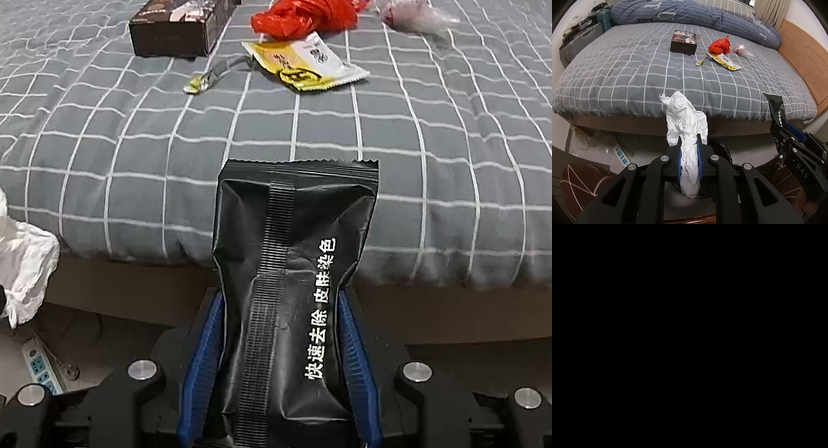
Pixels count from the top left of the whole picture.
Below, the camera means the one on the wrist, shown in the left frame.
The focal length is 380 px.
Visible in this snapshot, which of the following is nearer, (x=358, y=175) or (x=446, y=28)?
(x=358, y=175)

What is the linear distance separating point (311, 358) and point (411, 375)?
1.66 inches

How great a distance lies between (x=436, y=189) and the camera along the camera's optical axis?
0.257 metres

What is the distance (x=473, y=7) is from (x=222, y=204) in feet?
2.017

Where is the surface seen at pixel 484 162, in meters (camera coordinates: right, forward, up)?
(0.167, 0.266, 0.048)

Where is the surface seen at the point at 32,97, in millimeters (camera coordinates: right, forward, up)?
(-283, 352, 143)

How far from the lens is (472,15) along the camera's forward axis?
0.464 metres

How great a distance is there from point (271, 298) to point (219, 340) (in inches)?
0.87

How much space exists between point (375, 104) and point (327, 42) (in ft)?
0.449

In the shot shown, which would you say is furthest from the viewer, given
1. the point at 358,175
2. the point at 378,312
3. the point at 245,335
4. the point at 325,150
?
the point at 378,312

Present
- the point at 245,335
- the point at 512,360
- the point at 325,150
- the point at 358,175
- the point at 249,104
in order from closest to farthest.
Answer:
the point at 245,335 < the point at 358,175 < the point at 325,150 < the point at 249,104 < the point at 512,360

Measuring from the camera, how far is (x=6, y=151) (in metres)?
0.299

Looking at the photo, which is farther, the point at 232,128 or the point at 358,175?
the point at 232,128

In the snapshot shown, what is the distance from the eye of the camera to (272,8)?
0.362 metres

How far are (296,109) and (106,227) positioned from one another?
0.179 m

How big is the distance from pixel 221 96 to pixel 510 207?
0.261 metres

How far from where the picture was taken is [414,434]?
6.2 cm

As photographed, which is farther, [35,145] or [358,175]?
[35,145]

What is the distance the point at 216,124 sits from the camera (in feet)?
0.954

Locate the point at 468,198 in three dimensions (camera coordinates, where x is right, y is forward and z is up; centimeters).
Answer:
(14.3, 25.3, 1.8)

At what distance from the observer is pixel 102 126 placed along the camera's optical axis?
0.299m

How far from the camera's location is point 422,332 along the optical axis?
1.328 feet

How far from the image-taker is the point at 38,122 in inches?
12.23
